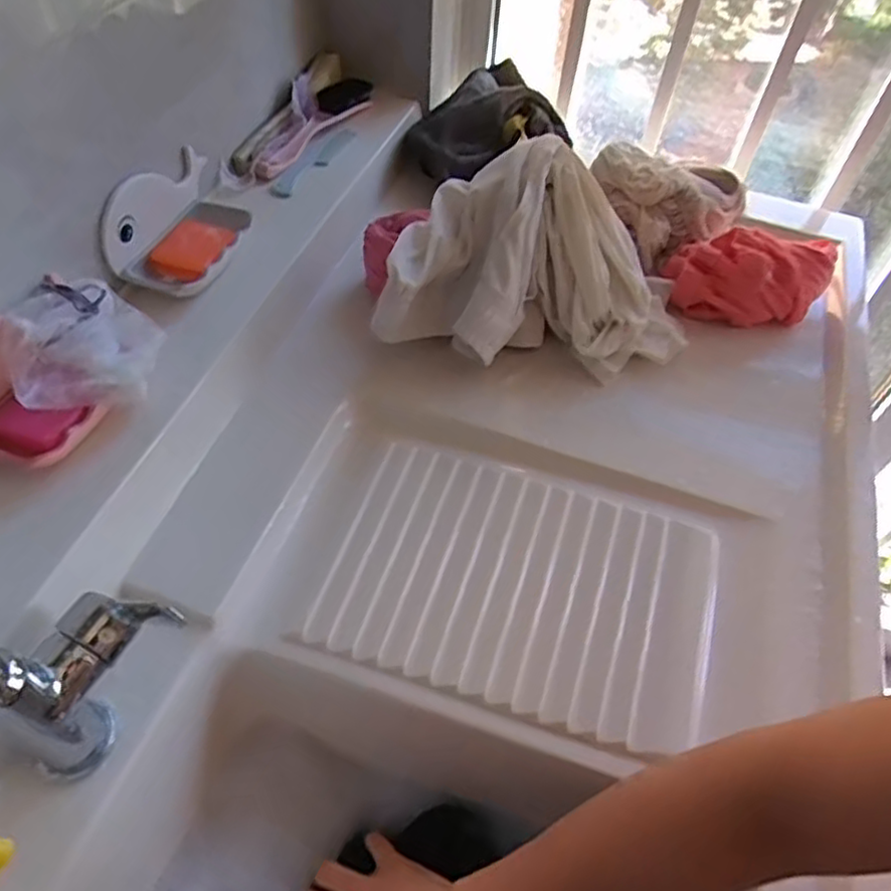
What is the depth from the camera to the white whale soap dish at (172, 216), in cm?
62.4
